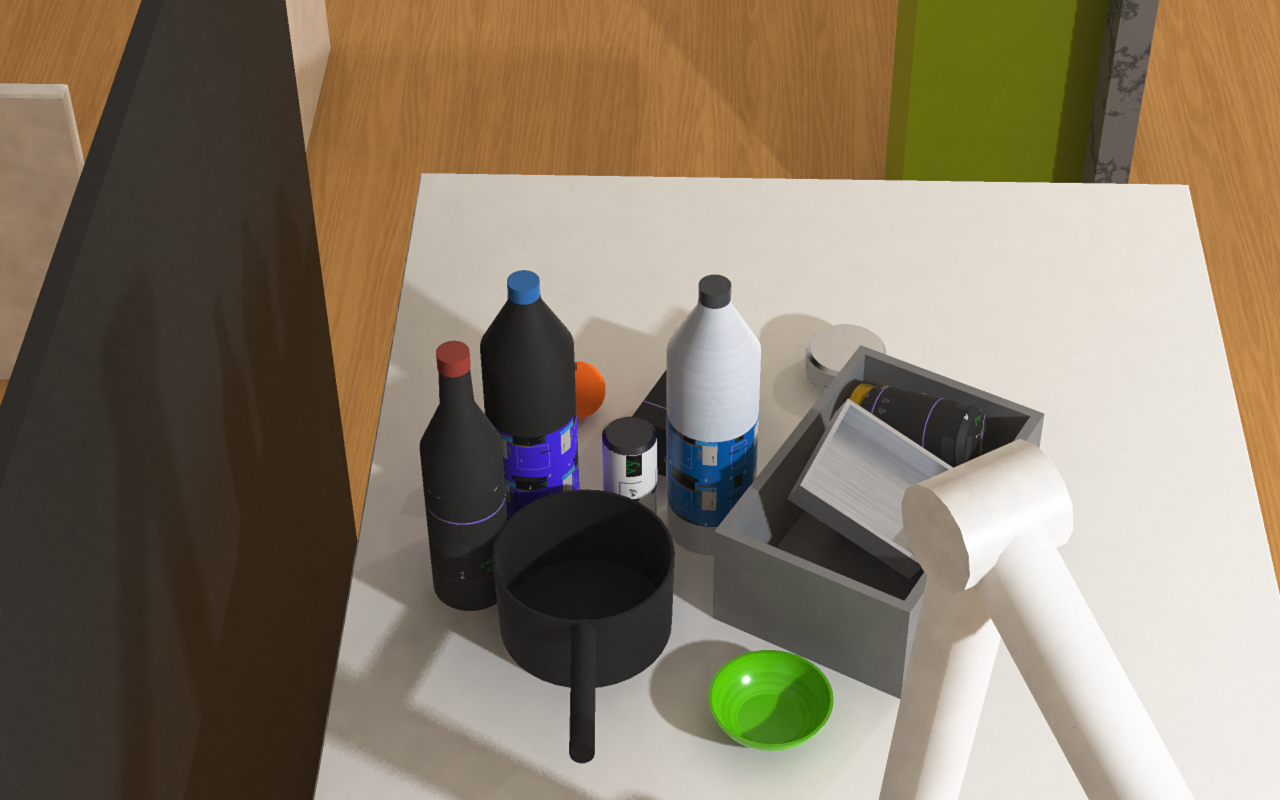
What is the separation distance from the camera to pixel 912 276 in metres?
2.597

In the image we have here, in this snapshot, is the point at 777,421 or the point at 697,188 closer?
the point at 777,421

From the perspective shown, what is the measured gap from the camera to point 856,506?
2.175 meters

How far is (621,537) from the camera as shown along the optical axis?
7.377 ft

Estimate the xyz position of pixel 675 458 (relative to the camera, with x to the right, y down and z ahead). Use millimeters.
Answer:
(34, 56, 2222)

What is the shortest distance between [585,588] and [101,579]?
0.546 meters

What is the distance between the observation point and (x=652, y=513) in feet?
7.208

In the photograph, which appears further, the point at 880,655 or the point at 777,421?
the point at 777,421

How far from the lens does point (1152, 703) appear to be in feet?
7.036

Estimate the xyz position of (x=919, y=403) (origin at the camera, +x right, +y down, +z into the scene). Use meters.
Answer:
(0.271, 0.003, 2.249)

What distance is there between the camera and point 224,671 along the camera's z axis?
7.670ft

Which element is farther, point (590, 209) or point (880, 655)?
point (590, 209)

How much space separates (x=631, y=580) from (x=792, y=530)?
0.569 feet

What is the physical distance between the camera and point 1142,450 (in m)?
2.390

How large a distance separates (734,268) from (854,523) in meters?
0.549

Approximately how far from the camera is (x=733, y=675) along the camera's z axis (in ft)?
7.035

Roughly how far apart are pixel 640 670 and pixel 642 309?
52.3 cm
